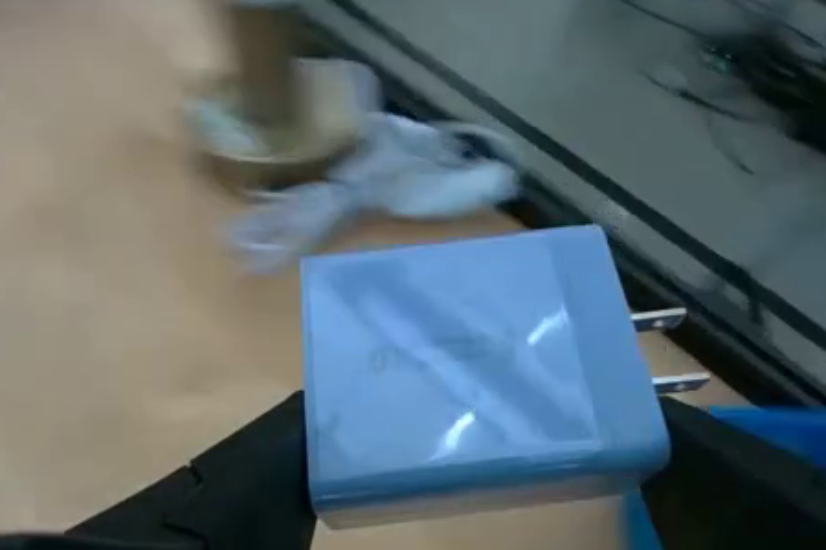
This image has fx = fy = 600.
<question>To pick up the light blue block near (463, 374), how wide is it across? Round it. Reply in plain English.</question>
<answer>A gripper closing on the light blue block near (463, 374) needs an opening of about 0.05 metres.</answer>
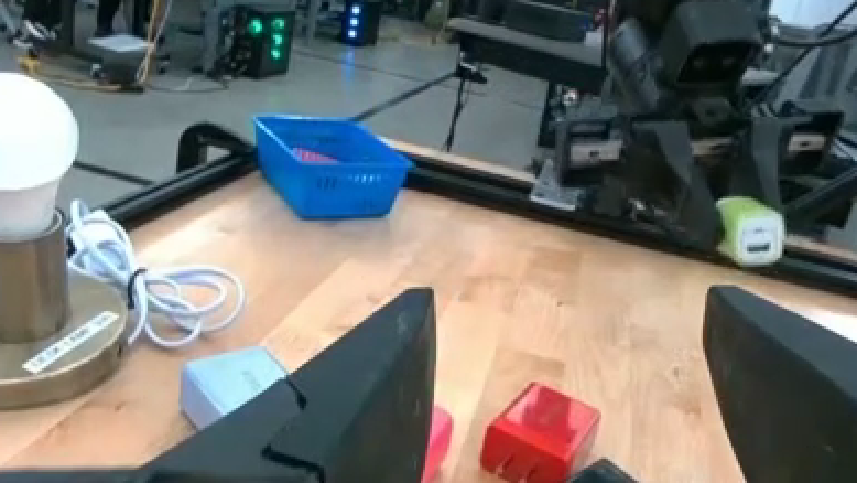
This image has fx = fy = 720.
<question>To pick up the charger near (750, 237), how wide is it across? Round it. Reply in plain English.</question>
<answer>A gripper closing on the charger near (750, 237) needs an opening of about 0.03 metres.</answer>
